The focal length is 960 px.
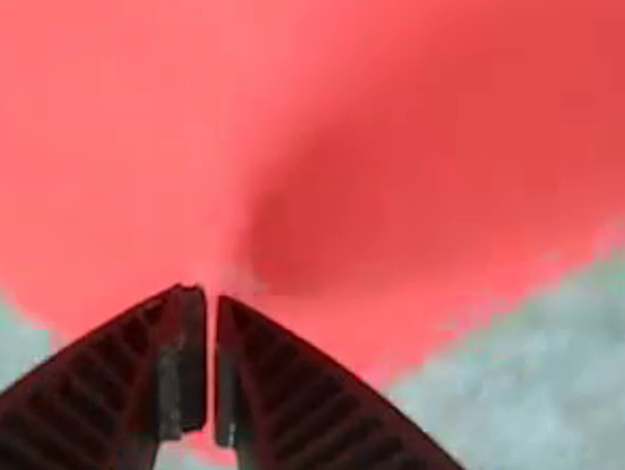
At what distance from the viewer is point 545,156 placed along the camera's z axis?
6.29 inches

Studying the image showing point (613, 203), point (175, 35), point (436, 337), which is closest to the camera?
point (175, 35)

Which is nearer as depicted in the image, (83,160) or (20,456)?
(20,456)

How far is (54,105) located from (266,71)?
3.9 cm

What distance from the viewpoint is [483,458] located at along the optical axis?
22.0cm

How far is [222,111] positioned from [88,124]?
0.083 ft

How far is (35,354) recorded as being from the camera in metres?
0.207

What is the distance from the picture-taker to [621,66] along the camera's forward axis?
14.7cm

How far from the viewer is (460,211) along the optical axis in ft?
0.556

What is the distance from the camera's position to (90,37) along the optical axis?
0.475 feet

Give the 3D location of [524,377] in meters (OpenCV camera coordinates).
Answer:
(0.043, 0.029, 0.199)

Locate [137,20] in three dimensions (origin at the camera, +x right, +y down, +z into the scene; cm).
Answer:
(-2.6, -3.2, 14.0)

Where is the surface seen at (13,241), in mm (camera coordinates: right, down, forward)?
(-57, 1, 183)

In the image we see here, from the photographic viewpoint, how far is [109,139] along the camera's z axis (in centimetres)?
16.1

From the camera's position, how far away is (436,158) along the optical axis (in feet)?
0.530

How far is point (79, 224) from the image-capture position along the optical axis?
17.8cm

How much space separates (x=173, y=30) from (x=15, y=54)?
0.096ft

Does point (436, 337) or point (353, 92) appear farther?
point (436, 337)

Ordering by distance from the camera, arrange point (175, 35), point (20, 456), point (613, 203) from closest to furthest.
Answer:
1. point (20, 456)
2. point (175, 35)
3. point (613, 203)

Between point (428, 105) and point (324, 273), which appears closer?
point (428, 105)

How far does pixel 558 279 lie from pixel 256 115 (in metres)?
0.067

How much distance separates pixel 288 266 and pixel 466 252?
3.3 cm
